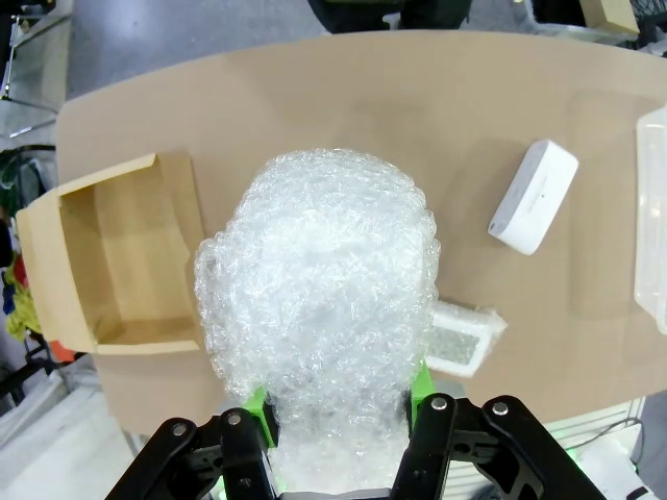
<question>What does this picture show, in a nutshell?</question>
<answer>A gripper's view of a big bubble-wrapped bundle on a tan table, with boxes and other packaging around it.</answer>
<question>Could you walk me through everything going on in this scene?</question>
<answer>A black gripper with green fingertips reaches in from the bottom of the view, with a large bundle of bubble wrap between its fingers. Around it on a tan tabletop are an open cardboard box, a white box, a smaller wrapped item and part of a clear plastic container. Beyond the table there is a grey floor, and someone's dark-clothed legs are partly visible at the top.</answer>
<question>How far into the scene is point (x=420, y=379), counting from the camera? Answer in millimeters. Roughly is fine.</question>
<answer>About 125 mm from the camera.</answer>
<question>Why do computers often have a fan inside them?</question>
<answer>The fan moves air across hot parts such as the processor to keep them from overheating.</answer>
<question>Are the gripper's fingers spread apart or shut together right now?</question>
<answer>Open, spread wide apart</answer>
